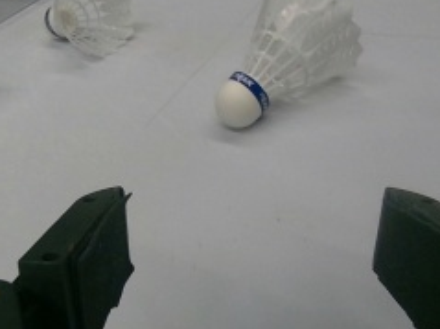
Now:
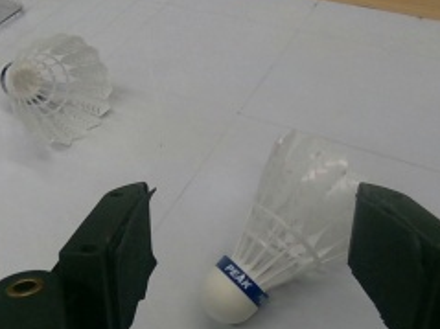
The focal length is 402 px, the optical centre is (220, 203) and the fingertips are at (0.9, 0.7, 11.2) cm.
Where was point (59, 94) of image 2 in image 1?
[92, 27]
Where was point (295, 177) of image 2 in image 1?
[292, 7]
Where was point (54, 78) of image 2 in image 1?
[87, 16]
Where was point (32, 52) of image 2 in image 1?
out of view
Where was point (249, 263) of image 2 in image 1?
[255, 74]
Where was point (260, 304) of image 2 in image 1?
[263, 105]
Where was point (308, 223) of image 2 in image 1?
[305, 41]
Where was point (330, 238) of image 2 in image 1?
[326, 50]
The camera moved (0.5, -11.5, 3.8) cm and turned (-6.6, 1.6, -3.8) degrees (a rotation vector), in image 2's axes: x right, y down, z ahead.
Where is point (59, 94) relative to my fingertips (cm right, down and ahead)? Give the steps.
In image 1: (92, 27)
Lens distortion: small
With the camera's turn undone = (92, 27) rotated by (6.6, -1.6, 3.8) degrees = (86, -43)
Disparity in y = -43 − 94 = -137 px
Pixels from centre = -43 − 203 = -246 px
Depth = (focal length × move down − pixels from centre × move ahead) ÷ disparity = (402 × (-11.5) − (-246) × 3.8) ÷ (-137) = (-4623 − (-934.8)) ÷ (-137) = -3688.2 ÷ (-137) = 26.9 cm
Right of the camera = (x − centre x) × depth ÷ focal length = (59 − 220) × 26.9 ÷ 402 = -10.8 cm
Down from the camera = (y − centre y) × depth ÷ focal length = (94 − 203) × 26.9 ÷ 402 = -7.3 cm
From the fingertips = (right, down, depth) − fingertips = (-10.8, -7.3, 26.9) − (0.9, 0.7, 11.2) = (-11.7, -8.0, 15.7) cm
Between the fingers? no
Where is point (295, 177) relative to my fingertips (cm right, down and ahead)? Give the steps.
In image 1: (292, 7)
Lens distortion: small
With the camera's turn undone = (292, 7) rotated by (6.6, -1.6, 3.8) degrees = (300, -47)
Disparity in y = -47 − 177 = -224 px
Pixels from centre = -47 − 203 = -250 px
Depth = (focal length × move down − pixels from centre × move ahead) ÷ disparity = (402 × (-11.5) − (-250) × 3.8) ÷ (-224) = (-4623 − (-950)) ÷ (-224) = -3673 ÷ (-224) = 16.4 cm
Right of the camera = (x − centre x) × depth ÷ focal length = (295 − 220) × 16.4 ÷ 402 = 3.1 cm
Down from the camera = (y − centre y) × depth ÷ focal length = (177 − 203) × 16.4 ÷ 402 = -1.1 cm
From the fingertips = (right, down, depth) − fingertips = (3.1, -1.1, 16.4) − (0.9, 0.7, 11.2) = (2.2, -1.8, 5.2) cm
Between the fingers? no
